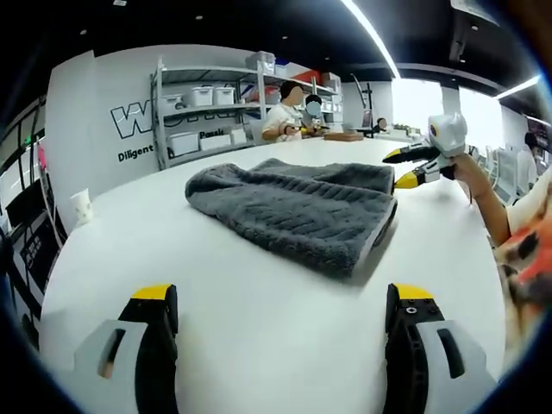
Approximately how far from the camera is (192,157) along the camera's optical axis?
2027 millimetres

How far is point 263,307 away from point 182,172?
68.4 centimetres

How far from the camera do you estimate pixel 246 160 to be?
71.7cm

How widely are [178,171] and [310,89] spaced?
3719mm

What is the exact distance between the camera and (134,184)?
2.031 ft

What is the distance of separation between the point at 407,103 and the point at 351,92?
6.449ft

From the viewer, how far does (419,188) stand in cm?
32.2

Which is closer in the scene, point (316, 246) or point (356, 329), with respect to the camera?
point (356, 329)

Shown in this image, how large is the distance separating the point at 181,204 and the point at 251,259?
234 mm

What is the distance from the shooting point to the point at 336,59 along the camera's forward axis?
3414 millimetres

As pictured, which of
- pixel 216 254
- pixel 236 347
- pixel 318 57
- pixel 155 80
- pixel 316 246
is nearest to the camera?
pixel 236 347

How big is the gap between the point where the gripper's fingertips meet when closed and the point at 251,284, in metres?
0.04

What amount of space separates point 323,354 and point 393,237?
0.517ft

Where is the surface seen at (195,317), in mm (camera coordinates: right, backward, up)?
(-65, -112, -86)

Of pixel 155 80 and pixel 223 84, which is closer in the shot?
pixel 155 80

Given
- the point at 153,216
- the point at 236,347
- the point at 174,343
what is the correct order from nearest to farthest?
the point at 174,343 → the point at 236,347 → the point at 153,216

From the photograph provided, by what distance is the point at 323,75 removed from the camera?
167.95 inches

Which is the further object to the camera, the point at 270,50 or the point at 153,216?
the point at 270,50

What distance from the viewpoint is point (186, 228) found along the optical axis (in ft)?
0.79

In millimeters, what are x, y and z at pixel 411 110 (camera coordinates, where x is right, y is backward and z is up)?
(4107, -3980, 2977)

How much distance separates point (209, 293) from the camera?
0.14 m

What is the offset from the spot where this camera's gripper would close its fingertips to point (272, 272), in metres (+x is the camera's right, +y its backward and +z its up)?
(-0.003, -0.034, -0.010)

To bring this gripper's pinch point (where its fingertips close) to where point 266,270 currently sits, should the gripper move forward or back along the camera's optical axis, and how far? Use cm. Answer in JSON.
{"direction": "forward", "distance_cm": 3.7}

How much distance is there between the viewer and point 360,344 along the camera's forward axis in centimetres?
8.4

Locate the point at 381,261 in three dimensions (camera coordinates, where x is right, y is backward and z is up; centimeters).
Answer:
(10.0, -15.3, -5.4)

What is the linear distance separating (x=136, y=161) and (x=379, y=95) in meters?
6.61

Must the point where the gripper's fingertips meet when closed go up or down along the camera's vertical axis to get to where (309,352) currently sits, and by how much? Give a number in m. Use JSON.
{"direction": "down", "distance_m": 0.040}
